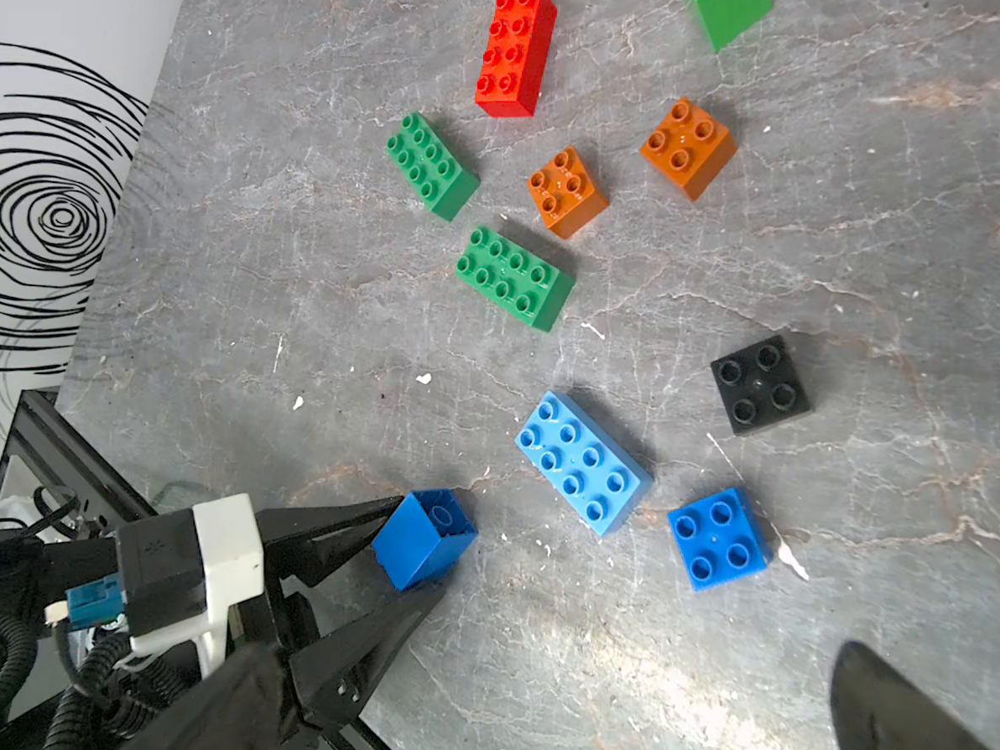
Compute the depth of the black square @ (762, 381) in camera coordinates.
23.5 centimetres
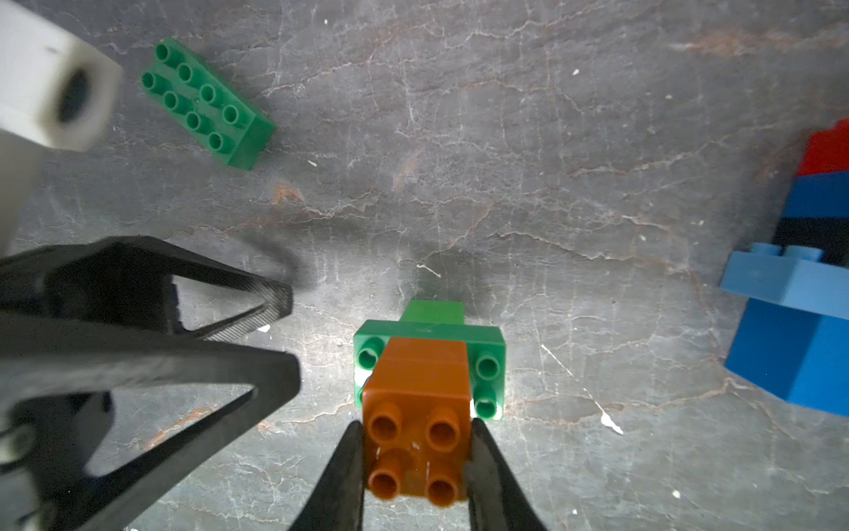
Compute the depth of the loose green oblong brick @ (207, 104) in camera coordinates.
15.8 centimetres
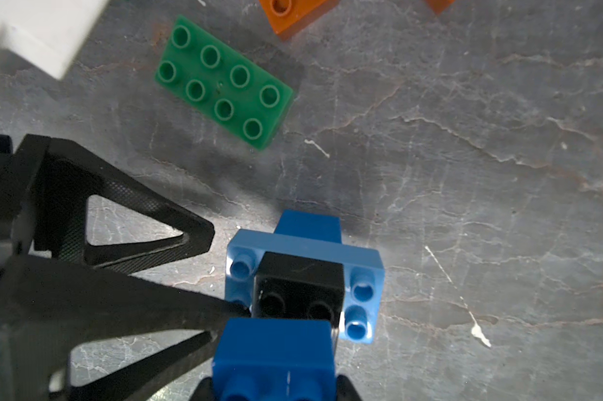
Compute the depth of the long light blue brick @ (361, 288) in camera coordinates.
12.9 centimetres
